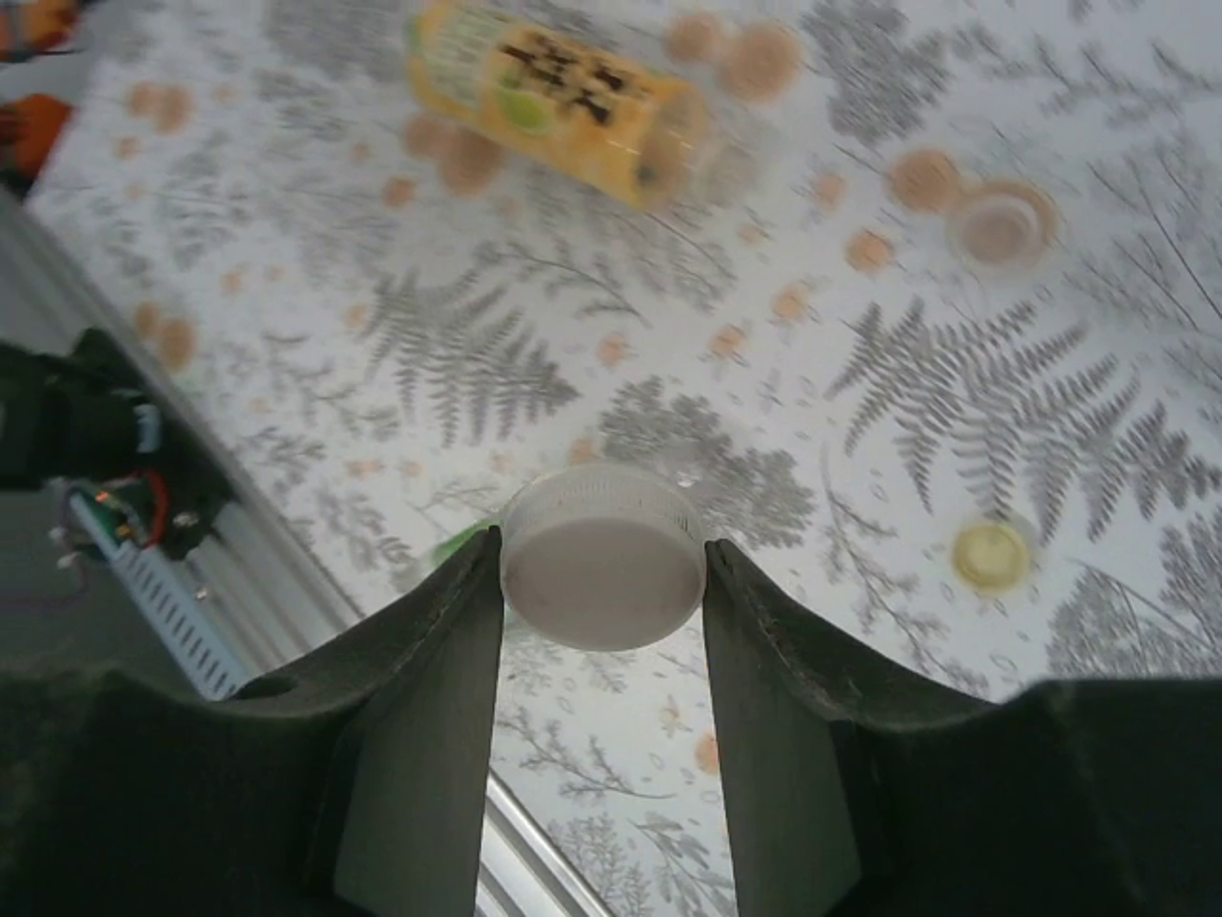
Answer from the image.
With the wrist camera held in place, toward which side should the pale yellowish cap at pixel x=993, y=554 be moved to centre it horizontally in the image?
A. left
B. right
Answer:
A.
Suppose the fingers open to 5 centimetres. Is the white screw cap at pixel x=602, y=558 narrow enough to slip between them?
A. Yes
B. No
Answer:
A.
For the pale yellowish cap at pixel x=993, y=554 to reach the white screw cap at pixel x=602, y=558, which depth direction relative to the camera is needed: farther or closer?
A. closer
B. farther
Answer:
A.
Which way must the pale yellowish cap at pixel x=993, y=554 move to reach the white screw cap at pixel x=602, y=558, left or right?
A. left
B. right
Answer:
A.
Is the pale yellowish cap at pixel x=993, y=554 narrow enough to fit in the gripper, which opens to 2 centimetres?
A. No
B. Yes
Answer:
A.
